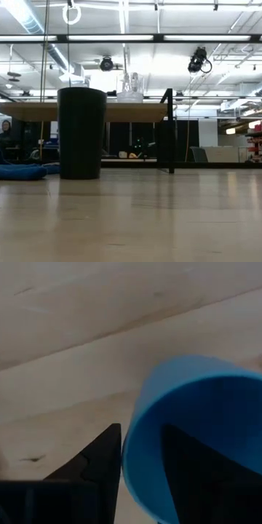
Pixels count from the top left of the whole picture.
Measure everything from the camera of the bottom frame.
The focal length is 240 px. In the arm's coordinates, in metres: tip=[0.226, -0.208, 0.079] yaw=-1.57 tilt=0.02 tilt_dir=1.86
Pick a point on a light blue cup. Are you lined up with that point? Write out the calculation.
Light blue cup: pixel (228, 433)
Spot straight below the gripper: (135, 377)
Gap right in the picture ~ 0.059 m
Gap up in the picture ~ -0.020 m
Picture right, in the arm's axes = (cos(yaw), sin(yaw)) = (cos(-1.57), sin(-1.57)) = (0.001, -1.000)
Picture up, in the arm's axes = (-sin(yaw), cos(yaw)) = (1.000, 0.001)
Move = gap right * picture right + gap up * picture up = 0.059 * (0.001, -1.000) + (-0.020) * (1.000, 0.001) = (-0.020, -0.059) m
New position = tip + move = (0.226, -0.208) + (-0.020, -0.059) = (0.206, -0.267) m
Distance to move = sqrt((-0.020)**2 + (-0.059)**2) = 0.062 m
Lined up (within 0.02 m)? 0.062 >= 0.02, so no
